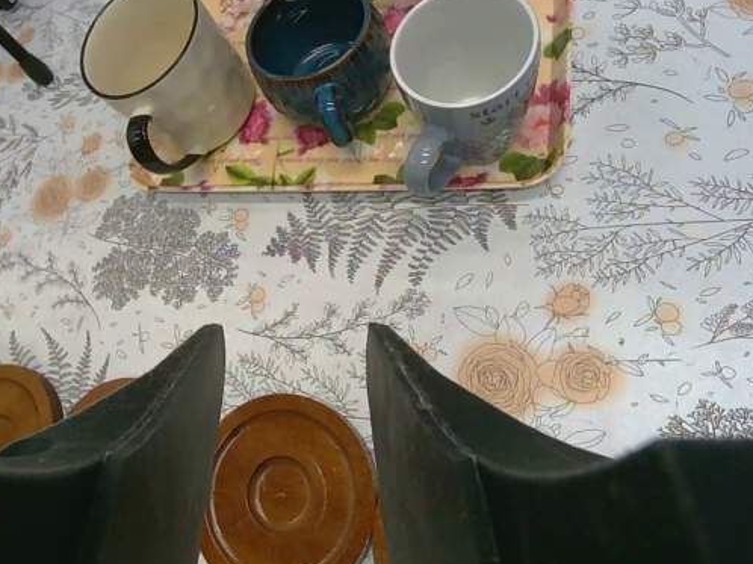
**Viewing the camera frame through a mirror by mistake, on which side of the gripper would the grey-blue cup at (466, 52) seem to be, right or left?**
left

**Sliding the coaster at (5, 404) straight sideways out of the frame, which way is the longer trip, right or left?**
right

